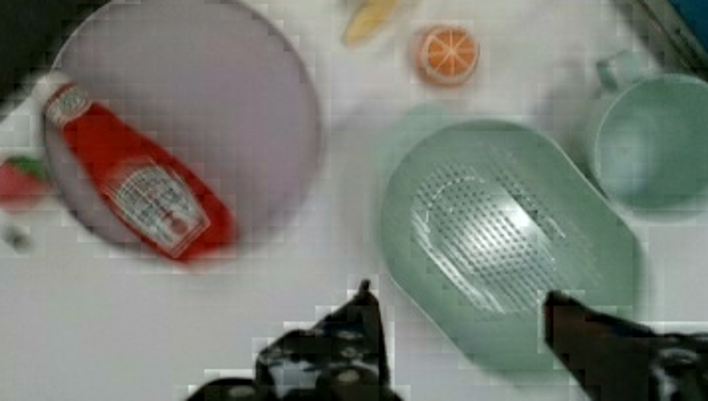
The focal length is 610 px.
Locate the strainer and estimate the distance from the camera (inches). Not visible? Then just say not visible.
(510, 235), 21.6 in

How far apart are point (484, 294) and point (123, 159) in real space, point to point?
13.0 in

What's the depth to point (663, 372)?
4.7 in

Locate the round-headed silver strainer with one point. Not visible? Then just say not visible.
not visible

